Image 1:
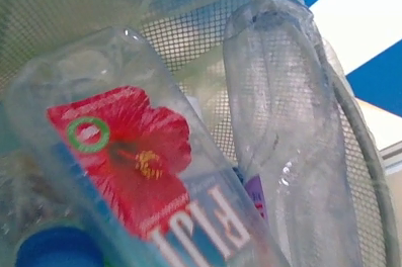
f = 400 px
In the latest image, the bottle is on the right.
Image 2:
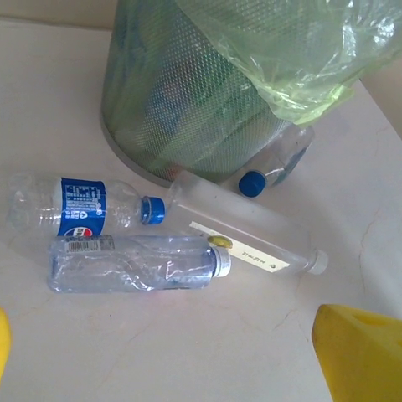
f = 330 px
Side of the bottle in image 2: left.
